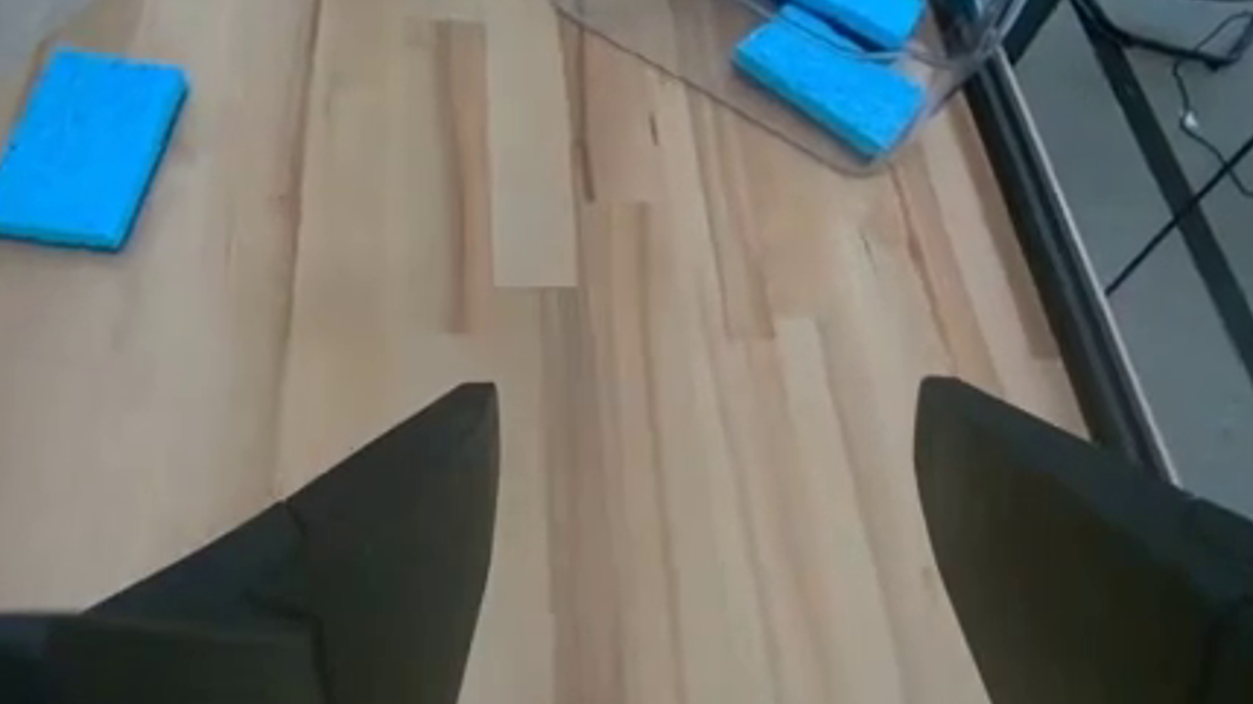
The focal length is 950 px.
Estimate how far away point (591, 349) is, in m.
0.450
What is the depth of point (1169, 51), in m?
1.979
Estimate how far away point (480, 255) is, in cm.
46.6
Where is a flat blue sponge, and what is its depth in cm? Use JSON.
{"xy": [83, 150], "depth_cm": 44.2}
